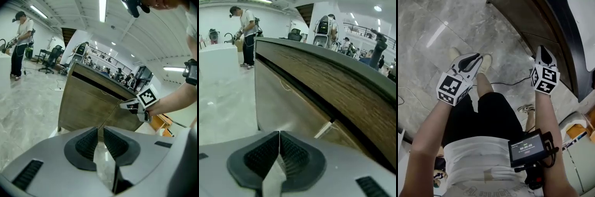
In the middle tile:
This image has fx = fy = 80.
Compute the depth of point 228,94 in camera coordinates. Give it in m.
Approx. 0.897 meters.
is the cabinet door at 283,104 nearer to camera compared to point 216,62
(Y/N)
Y.
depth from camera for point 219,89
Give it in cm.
Approx. 88.5 centimeters.
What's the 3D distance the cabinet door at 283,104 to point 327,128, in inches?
Approx. 5.3 inches.
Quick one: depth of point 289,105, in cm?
Approx. 20.5 centimeters.
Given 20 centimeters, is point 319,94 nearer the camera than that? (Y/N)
Y.
